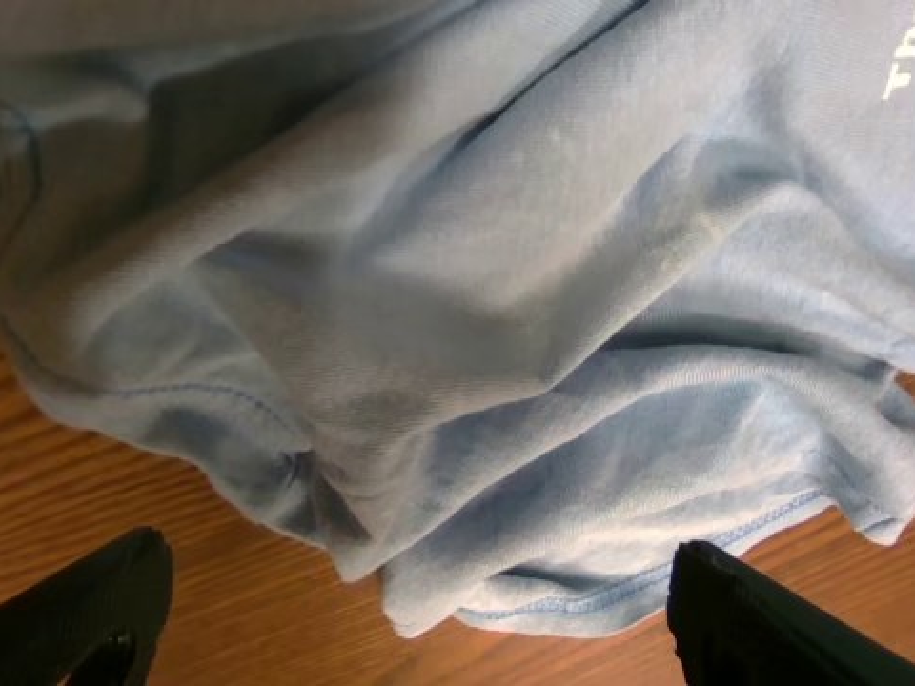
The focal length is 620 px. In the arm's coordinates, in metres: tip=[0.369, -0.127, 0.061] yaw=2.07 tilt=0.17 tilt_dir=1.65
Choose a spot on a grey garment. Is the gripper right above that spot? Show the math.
Grey garment: pixel (502, 267)
Spot straight below the gripper: (383, 365)
Gap right in the picture ≈ 0.028 m
Gap up in the picture ≈ 0.020 m
Picture right, in the arm's axes = (cos(yaw), sin(yaw)) = (cos(2.07), sin(2.07)) = (-0.479, 0.878)
Picture up, in the arm's axes = (-sin(yaw), cos(yaw)) = (-0.878, -0.479)
Move = gap right × picture right + gap up × picture up = 0.028 × (-0.479, 0.878) + 0.020 × (-0.878, -0.479) = (-0.031, 0.015) m
New position = tip + move = (0.369, -0.127) + (-0.031, 0.015) = (0.338, -0.112) m
Length of the move = √((-0.031)² + 0.015²) = 0.034 m
Lined up (within 0.02 m)? 0.034 ≥ 0.02, so no
